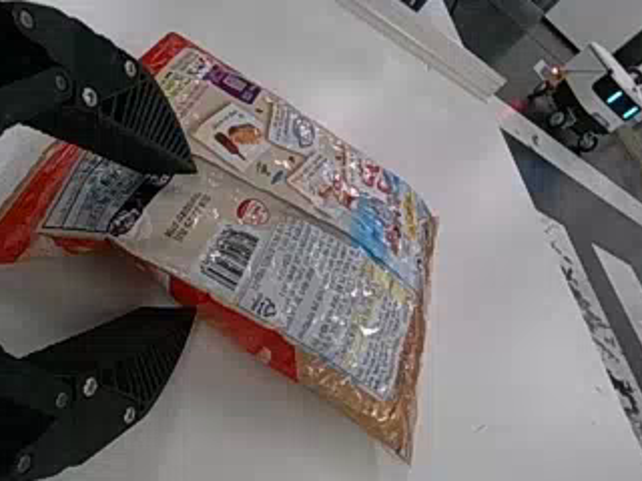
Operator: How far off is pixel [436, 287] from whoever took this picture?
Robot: roughly 33.5 centimetres
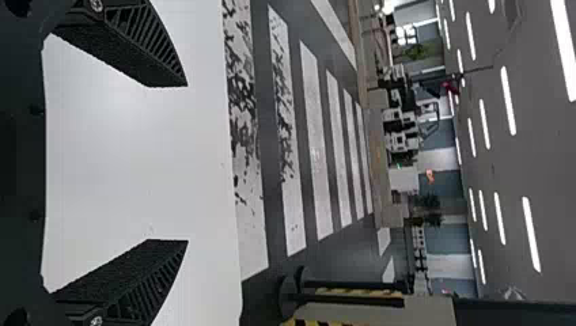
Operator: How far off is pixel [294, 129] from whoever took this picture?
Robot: roughly 290.3 centimetres
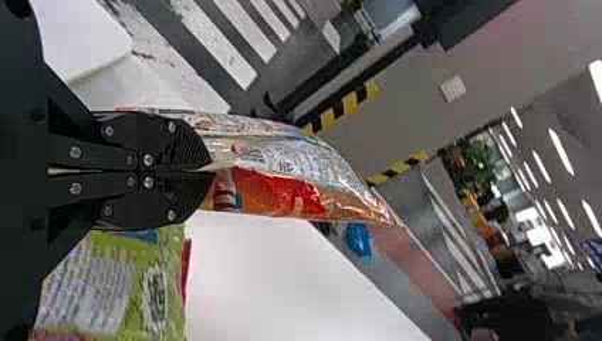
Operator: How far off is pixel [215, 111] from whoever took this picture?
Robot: roughly 185.5 centimetres
